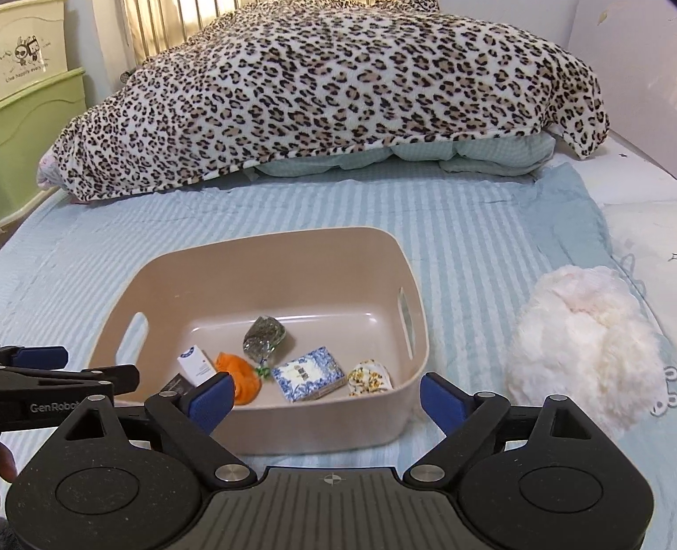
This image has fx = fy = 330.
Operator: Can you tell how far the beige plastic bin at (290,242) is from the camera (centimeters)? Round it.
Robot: It's roughly 36 cm from the lens.
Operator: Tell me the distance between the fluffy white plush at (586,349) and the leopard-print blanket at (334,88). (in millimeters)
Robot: Around 572 mm.
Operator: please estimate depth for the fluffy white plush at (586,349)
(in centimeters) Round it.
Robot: Close to 22 cm.
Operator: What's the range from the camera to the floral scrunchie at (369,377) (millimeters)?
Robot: 310 mm from the camera.
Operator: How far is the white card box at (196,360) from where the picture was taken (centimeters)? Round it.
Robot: Approximately 35 cm.
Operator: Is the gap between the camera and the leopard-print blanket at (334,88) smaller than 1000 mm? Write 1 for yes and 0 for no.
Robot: 1
